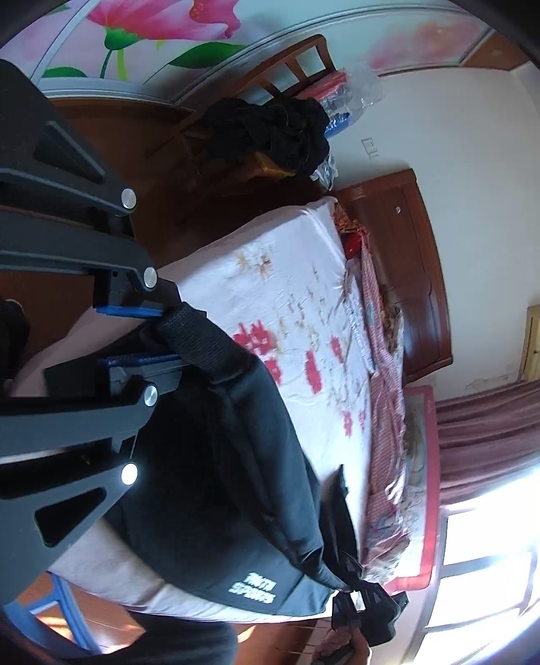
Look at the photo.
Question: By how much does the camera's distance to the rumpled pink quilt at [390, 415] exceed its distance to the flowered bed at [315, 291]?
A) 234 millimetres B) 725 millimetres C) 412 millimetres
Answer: C

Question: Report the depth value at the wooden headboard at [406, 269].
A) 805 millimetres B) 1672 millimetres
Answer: B

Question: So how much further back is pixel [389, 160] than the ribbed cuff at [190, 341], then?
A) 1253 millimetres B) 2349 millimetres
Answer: A

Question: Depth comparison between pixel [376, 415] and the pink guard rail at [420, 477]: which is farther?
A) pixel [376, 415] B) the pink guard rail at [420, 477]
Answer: B

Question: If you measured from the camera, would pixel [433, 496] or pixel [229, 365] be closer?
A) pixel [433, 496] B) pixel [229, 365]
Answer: B

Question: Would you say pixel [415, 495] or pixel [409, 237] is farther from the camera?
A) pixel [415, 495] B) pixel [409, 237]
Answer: B

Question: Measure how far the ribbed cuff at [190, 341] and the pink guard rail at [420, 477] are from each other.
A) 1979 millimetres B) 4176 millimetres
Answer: A

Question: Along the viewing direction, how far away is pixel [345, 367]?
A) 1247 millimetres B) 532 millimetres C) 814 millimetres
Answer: C

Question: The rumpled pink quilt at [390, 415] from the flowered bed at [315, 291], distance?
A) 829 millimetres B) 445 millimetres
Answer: A

